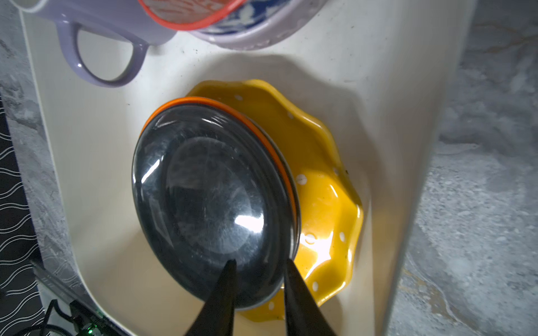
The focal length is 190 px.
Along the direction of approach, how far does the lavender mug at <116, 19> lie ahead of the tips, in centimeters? 10.1 centimeters
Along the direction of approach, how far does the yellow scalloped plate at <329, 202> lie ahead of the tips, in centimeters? 4.8 centimeters
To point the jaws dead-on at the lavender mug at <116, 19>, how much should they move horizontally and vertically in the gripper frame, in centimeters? left 9.8 centimeters; up 11.3 centimeters
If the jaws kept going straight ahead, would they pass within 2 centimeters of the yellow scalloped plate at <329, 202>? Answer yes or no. no
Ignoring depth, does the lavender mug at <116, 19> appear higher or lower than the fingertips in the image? higher
